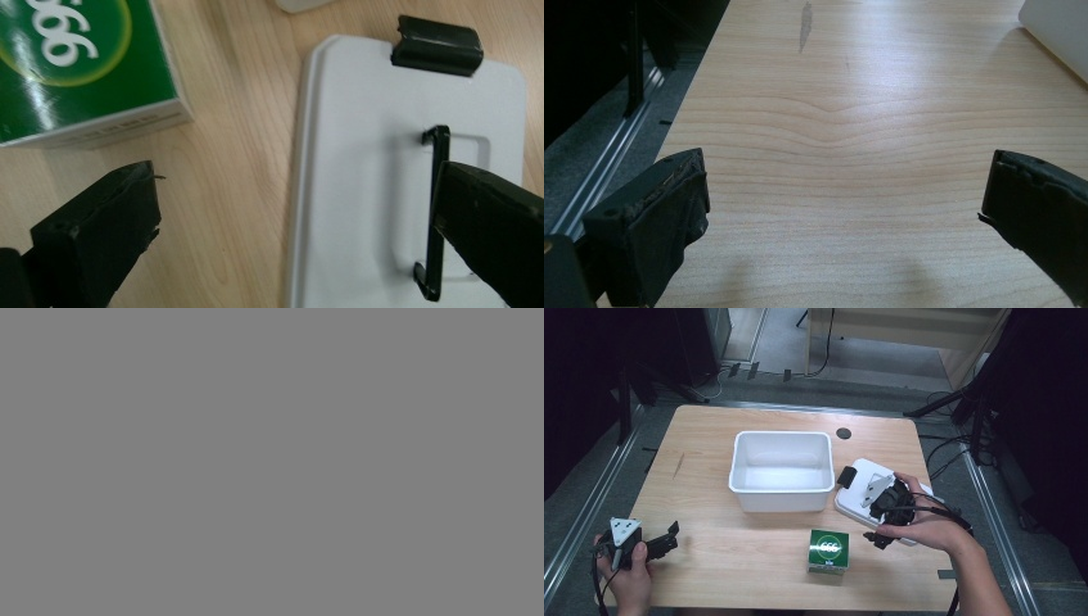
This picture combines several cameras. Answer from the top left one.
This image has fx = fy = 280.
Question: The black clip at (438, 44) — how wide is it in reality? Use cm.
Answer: 3.4 centimetres.

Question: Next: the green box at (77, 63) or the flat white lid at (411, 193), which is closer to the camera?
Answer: The green box.

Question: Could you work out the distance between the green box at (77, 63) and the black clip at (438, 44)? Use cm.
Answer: 21.4 centimetres.

